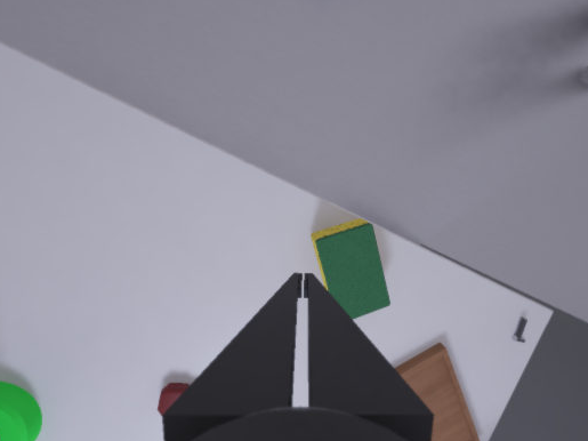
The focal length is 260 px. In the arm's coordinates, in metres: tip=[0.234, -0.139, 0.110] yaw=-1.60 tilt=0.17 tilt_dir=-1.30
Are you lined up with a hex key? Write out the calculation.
Hex key: at (520, 330)
Going straight down, the gripper lands at: (284, 230)
Gap right in the image ≈ 0.323 m
Gap up in the image ≈ -0.145 m
Image right, in the arm's axes = (cos(yaw), sin(yaw)) = (cos(-1.60), sin(-1.60)) = (-0.029, -1.000)
Image up, in the arm's axes = (-sin(yaw), cos(yaw)) = (1.000, -0.029)
Move = gap right × image right + gap up × image up = 0.323 × (-0.029, -1.000) + (-0.145) × (1.000, -0.029) = (-0.154, -0.319) m
Target = tip + move = (0.234, -0.139) + (-0.154, -0.319) = (0.080, -0.458) m
Length of the move = √((-0.154)² + (-0.319)²) = 0.354 m
Lined up (within 0.02 m)? 0.354 ≥ 0.02, so no
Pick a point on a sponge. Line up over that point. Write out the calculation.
Sponge: at (352, 266)
Going straight down, the gripper lands at: (284, 230)
Gap right in the image ≈ 0.067 m
Gap up in the image ≈ -0.032 m
Image right, in the arm's axes = (cos(yaw), sin(yaw)) = (cos(-1.60), sin(-1.60)) = (-0.029, -1.000)
Image up, in the arm's axes = (-sin(yaw), cos(yaw)) = (1.000, -0.029)
Move = gap right × image right + gap up × image up = 0.067 × (-0.029, -1.000) + (-0.032) × (1.000, -0.029) = (-0.034, -0.066) m
Target = tip + move = (0.234, -0.139) + (-0.034, -0.066) = (0.200, -0.205) m
Length of the move = √((-0.034)² + (-0.066)²) = 0.074 m
Lined up before moving (within 0.02 m)? 0.074 ≥ 0.02, so no
